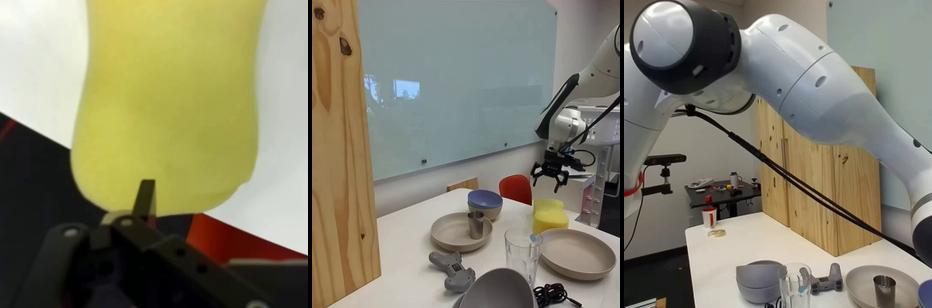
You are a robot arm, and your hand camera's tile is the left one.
Question: Can you measure the surface at [271, 148] to the yellow block located at [168, 98]?
Answer: 15 cm

Question: Check which of the yellow block located at [168, 98] and the surface at [187, 250] is farther from the camera.
Answer: The yellow block located at [168, 98]

Question: how far away is the surface at [4, 214] from the surface at [135, 92]
Answer: 51 cm

Question: Depth to the surface at [105, 71], please.
Answer: 18 cm

Question: between the surface at [271, 148] and the surface at [96, 92] which is further from camera
Answer: The surface at [271, 148]

Question: At what distance from the camera does the surface at [99, 138] appear?
Answer: 19 cm

Question: Estimate the distance between the camera and the surface at [135, 92].
Answer: 18 cm

